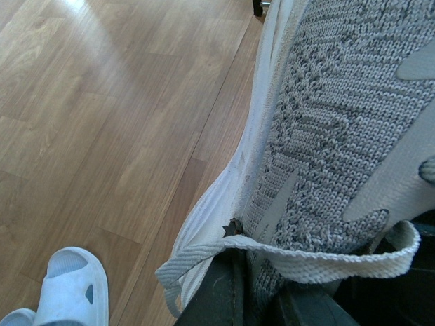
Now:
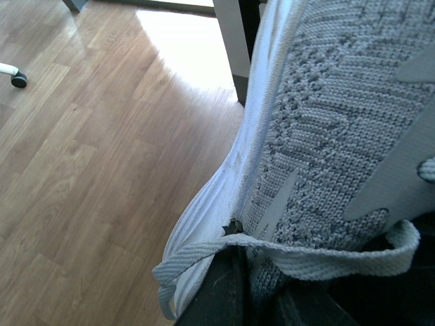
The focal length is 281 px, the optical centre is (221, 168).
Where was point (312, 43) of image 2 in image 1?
moved
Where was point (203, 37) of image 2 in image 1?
hidden
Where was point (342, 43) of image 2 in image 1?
moved
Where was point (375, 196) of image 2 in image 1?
moved
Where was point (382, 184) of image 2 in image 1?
moved
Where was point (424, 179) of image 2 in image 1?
on the gripper
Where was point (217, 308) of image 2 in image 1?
on the gripper
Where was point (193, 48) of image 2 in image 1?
hidden
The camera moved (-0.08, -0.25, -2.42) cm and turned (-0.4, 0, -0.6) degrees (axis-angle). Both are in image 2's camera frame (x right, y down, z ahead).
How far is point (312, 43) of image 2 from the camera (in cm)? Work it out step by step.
Same point in image 1: it moved, so can't triangulate
Depth ≈ 7.7 cm
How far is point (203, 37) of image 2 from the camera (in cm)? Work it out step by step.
Same point in image 1: hidden, so can't triangulate
Depth ≈ 94.1 cm
